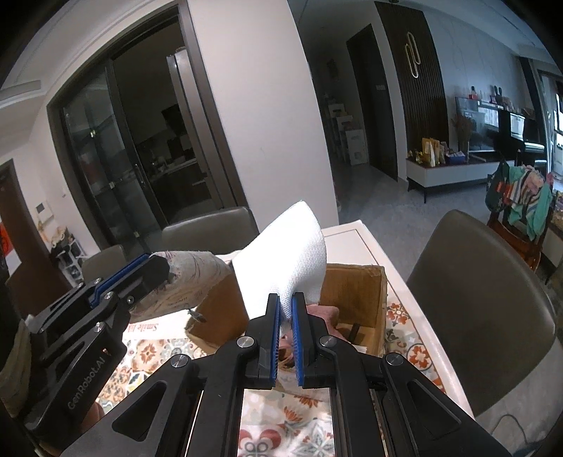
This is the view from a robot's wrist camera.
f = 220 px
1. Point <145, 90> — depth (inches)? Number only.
89.8
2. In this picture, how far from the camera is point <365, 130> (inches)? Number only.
112.7
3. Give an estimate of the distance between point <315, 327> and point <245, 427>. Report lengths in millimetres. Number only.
287
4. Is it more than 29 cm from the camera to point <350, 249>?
yep
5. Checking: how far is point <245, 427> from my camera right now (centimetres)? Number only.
23.1
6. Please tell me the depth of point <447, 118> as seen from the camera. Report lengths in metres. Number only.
1.653
